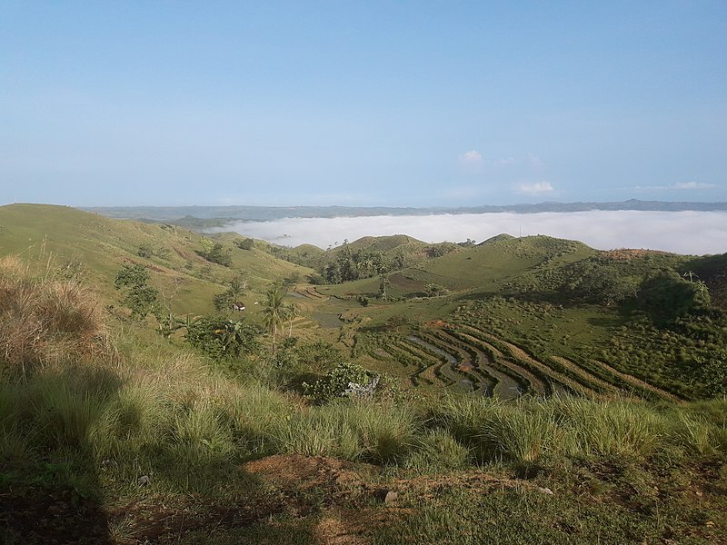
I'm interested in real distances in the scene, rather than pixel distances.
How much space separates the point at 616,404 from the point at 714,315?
165 feet

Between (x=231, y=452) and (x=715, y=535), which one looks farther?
(x=231, y=452)

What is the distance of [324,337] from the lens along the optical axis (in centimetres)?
6044

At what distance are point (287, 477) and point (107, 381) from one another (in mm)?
3739

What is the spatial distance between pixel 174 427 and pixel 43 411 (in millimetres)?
1516

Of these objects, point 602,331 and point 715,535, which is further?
point 602,331

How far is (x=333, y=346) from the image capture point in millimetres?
52188

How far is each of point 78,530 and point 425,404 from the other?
7.02 meters

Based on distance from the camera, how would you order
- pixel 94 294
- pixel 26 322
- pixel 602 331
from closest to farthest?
1. pixel 26 322
2. pixel 94 294
3. pixel 602 331

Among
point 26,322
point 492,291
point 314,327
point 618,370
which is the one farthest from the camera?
point 492,291

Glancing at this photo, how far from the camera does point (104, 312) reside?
994 centimetres

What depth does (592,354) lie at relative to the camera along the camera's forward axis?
43125 millimetres

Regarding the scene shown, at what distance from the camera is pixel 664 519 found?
3.68 metres

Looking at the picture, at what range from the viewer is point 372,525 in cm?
353

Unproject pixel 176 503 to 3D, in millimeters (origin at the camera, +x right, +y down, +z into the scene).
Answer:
(-1755, 2173, 3877)

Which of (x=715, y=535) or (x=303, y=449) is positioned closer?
(x=715, y=535)

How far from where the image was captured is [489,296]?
239ft

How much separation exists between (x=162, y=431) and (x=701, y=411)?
28.8 ft

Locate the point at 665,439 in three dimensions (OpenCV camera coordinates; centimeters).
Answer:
(399, 220, 545)

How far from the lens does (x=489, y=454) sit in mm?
5277

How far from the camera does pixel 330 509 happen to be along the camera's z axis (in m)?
3.82

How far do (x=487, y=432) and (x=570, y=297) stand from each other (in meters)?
64.7

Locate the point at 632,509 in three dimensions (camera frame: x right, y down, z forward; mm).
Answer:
(2511, 2214, 3859)
